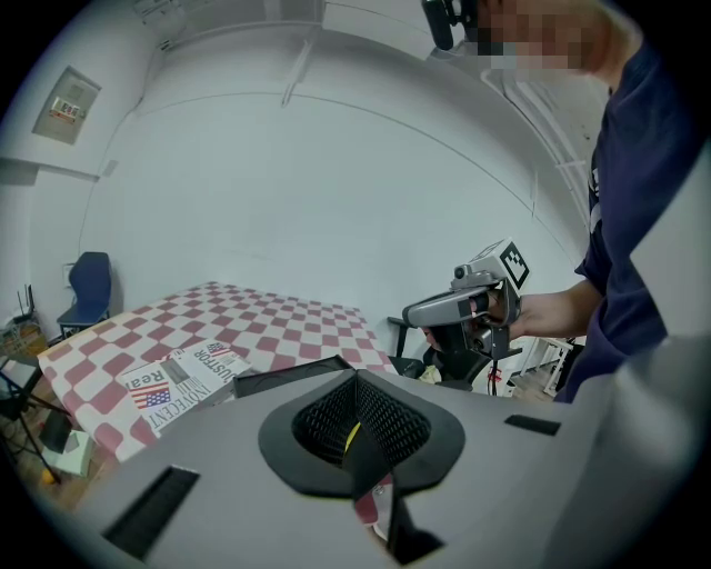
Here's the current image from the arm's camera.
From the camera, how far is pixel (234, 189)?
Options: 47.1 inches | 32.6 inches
32.6 inches
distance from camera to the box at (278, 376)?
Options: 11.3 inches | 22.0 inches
11.3 inches
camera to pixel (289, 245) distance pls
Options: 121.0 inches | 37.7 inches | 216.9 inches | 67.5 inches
37.7 inches
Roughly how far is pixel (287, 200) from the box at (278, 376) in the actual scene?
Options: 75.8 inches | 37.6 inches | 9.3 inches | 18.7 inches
37.6 inches
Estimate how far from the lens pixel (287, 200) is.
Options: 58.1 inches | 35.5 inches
35.5 inches
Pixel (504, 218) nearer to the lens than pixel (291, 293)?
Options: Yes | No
No
